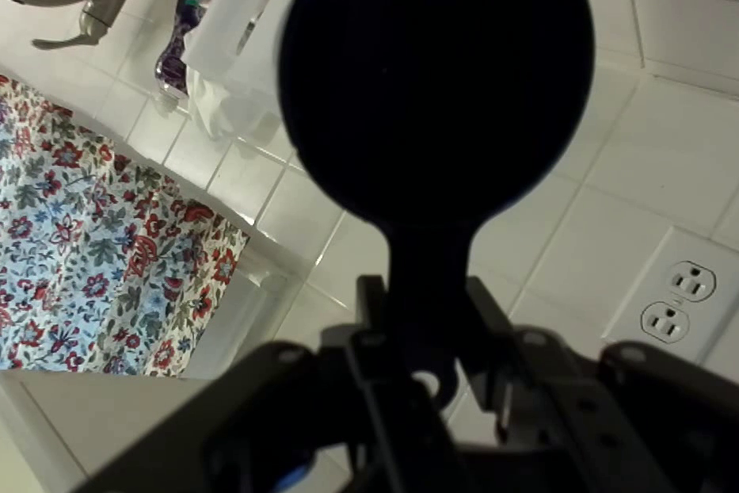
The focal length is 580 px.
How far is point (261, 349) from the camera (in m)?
0.122
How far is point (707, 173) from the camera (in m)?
0.492
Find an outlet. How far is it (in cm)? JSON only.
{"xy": [695, 280], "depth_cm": 48.3}
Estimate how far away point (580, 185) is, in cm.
54.7
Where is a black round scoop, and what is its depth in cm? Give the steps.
Position in the image: (438, 56)
Edges: (292, 142), (567, 142)
Size in pixels = 567 − 292 = 275 px
Real size ≈ 6.6 cm
Depth = focal length × real size / size in pixels = 580 × 6.6 / 275 = 13.9 cm
